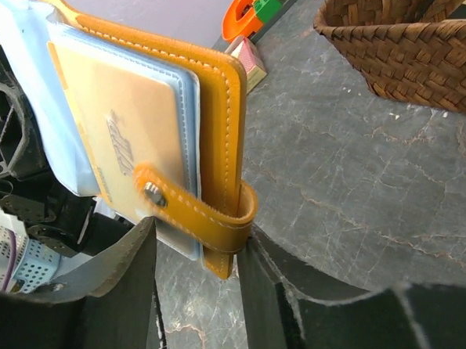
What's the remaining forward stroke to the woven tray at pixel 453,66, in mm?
About 66 millimetres along the axis.

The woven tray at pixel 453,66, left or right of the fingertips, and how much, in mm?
Maybe 125 millimetres to the right.

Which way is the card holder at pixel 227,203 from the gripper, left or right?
Right, as far as I can tell.

